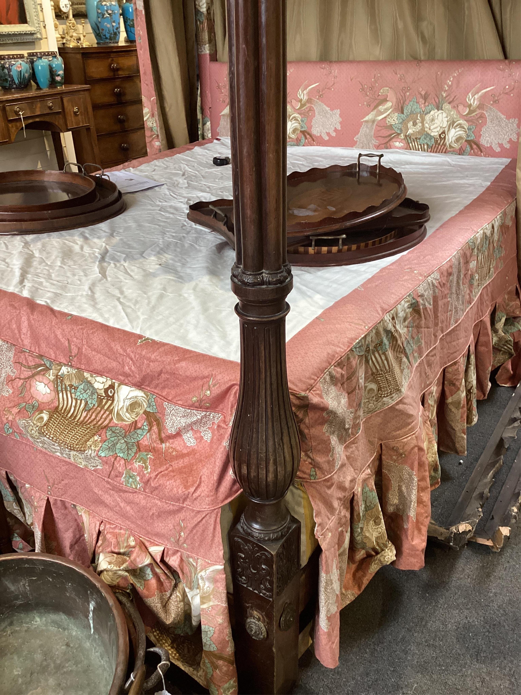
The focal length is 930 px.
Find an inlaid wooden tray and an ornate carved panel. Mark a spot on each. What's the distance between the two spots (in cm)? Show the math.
Inlaid wooden tray: pixel (354, 246), depth ≈ 233.0 cm
Ornate carved panel: pixel (253, 566), depth ≈ 189.5 cm
Gap across the image ≈ 74.5 cm
Depth gap = 233.0 - 189.5 = 43.5 cm
Total distance = sqrt(gap across the image^2 + depth gap^2) = sqrt(74.5^2 + 43.5^2) = 86.3 cm
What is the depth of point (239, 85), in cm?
152.6
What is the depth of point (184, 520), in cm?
190.9
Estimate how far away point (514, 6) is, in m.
3.187
